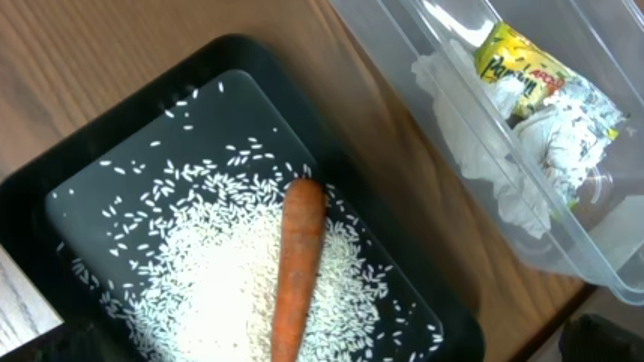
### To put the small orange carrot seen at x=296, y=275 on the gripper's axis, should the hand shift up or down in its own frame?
down

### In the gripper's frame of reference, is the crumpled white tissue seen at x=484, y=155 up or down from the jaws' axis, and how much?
2.3 inches down

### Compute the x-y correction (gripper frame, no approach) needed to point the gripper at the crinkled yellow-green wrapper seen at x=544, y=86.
6.1 inches right; 1.1 inches down

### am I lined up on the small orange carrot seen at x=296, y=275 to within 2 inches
no

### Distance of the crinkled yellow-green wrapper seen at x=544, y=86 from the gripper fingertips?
around 12.3 inches

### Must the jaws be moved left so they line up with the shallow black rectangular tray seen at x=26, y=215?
yes

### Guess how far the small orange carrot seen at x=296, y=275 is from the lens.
around 12.2 inches

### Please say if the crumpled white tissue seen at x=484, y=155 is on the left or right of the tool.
right

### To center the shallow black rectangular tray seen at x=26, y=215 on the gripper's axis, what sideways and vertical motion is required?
7.1 inches left; 3.1 inches down

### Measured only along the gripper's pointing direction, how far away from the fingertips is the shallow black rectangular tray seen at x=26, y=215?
around 7.0 inches

